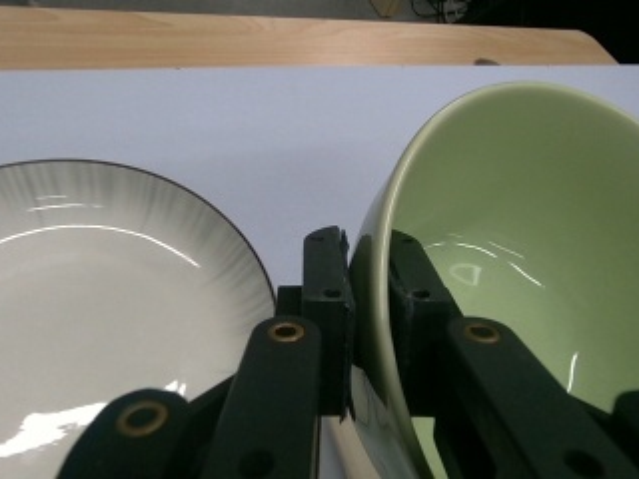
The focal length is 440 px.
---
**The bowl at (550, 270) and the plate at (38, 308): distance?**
Best guess: 211 mm.

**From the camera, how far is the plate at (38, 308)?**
Around 194 mm.

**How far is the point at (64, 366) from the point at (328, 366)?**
Estimated: 159 mm.

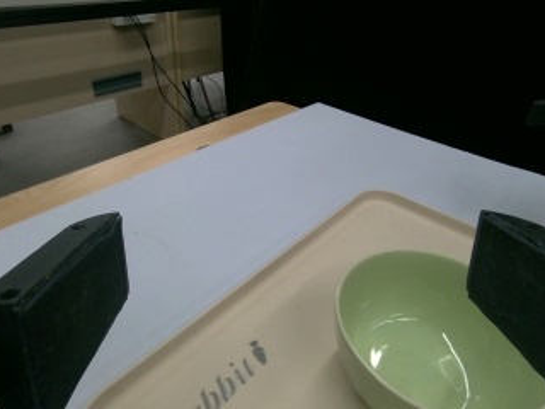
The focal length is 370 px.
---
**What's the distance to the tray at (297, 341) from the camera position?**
Looks like 274 mm.

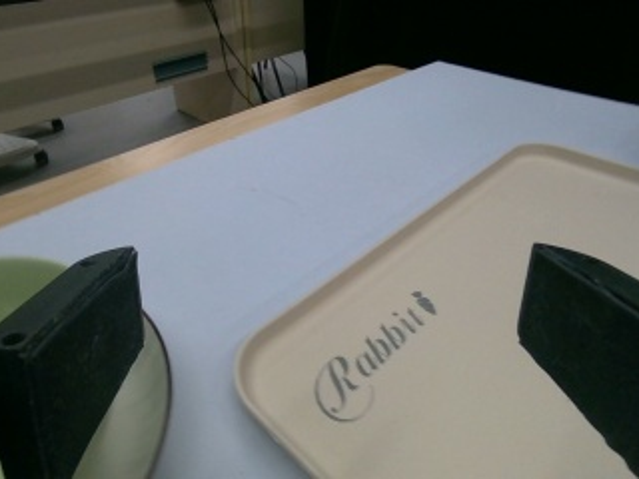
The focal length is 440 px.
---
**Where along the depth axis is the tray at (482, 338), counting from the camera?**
It's about 248 mm away.

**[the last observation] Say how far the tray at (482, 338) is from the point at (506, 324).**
Around 21 mm.

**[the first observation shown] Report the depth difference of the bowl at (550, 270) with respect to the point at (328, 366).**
66 mm.

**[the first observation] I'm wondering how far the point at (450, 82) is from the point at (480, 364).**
About 388 mm apart.

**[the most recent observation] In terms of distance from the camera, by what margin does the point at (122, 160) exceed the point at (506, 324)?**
Just about 194 mm.

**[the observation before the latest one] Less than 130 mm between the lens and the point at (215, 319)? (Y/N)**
N

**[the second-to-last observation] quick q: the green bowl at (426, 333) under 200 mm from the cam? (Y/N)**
N

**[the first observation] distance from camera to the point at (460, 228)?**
147 mm or so.

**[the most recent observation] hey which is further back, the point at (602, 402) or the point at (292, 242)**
The more distant is the point at (292, 242).

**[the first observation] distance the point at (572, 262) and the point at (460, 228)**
Just about 35 mm.

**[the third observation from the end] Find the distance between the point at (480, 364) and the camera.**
I'd estimate 61 mm.

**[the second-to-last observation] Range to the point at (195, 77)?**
It's roughly 1611 mm from the lens.

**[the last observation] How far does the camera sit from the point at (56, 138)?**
About 1732 mm.

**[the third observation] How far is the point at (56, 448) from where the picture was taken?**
I'd say 62 mm.

